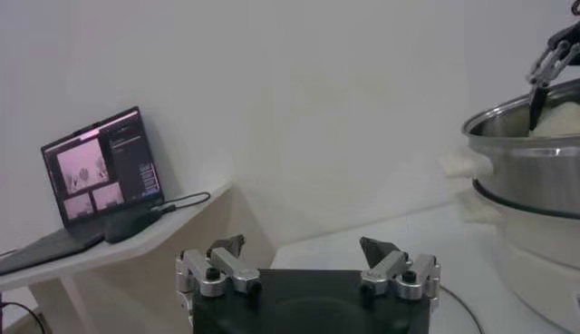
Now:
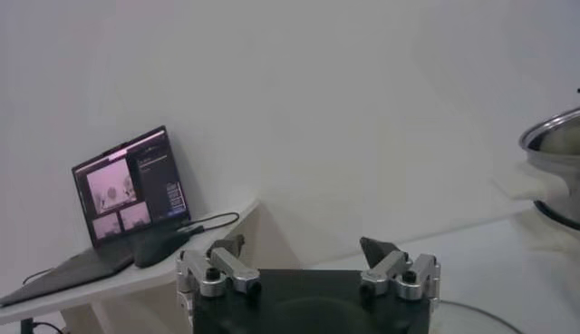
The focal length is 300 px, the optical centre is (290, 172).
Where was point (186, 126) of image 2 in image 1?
[160, 107]
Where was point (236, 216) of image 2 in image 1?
[208, 195]
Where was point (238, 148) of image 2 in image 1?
[212, 130]
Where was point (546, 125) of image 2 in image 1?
[487, 114]
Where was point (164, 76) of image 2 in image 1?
[137, 56]
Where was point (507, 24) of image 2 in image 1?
[467, 19]
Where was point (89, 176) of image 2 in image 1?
[59, 156]
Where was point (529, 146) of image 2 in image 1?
[471, 132]
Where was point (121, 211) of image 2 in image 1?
[94, 192]
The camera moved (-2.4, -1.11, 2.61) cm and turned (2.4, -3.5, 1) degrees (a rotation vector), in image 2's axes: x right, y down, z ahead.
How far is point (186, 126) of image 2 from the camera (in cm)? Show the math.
Same point in image 1: (160, 107)
Lens distortion: small
Without the rotation = (160, 107) rotated by (-2.4, 3.5, -1) degrees = (181, 123)
Shift in x = 181 − 186 = -5 px, too small to triangulate
Depth by eye ≈ 80.8 cm
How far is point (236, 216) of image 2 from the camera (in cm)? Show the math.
Same point in image 1: (208, 195)
Lens distortion: small
Without the rotation = (208, 195) rotated by (-2.4, 3.5, -1) degrees = (228, 209)
Shift in x = 228 − 236 = -8 px, too small to triangulate
Depth by eye ≈ 61.0 cm
